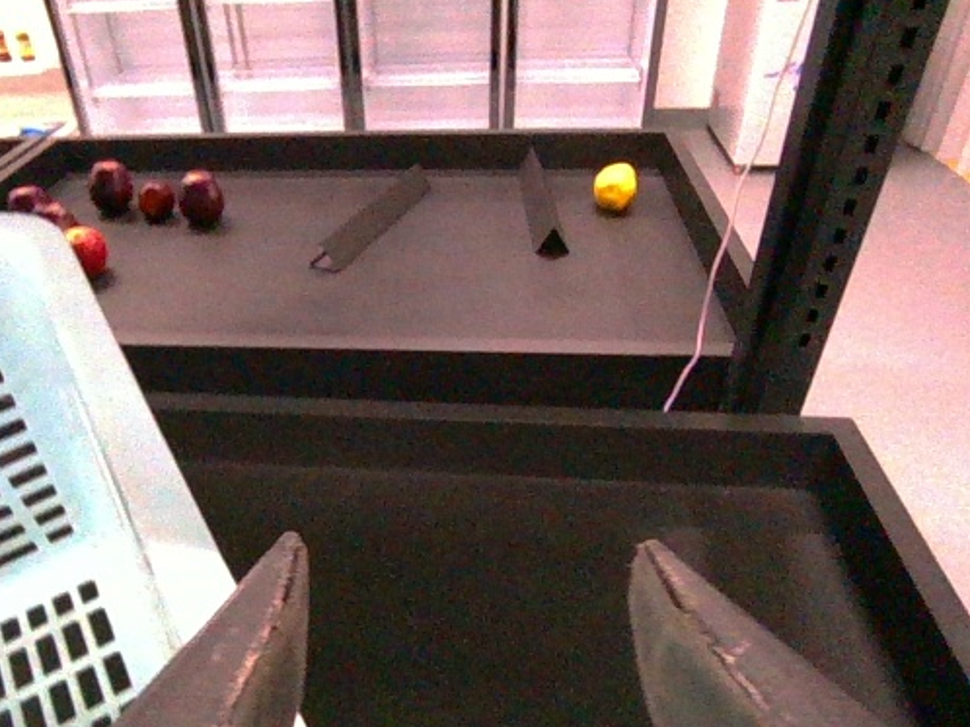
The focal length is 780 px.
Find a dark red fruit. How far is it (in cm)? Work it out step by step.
Position in the image: (110, 176)
Endpoints: (110, 160), (110, 215)
Size in pixels = 215 − 160 = 55 px
Physical size ≈ 9.3 cm
Distance = focal length × physical size / size in pixels = 780 × 9.3 / 55 = 131.9 cm
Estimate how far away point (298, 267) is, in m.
1.14
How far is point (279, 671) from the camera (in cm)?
8.2
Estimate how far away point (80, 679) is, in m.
0.38
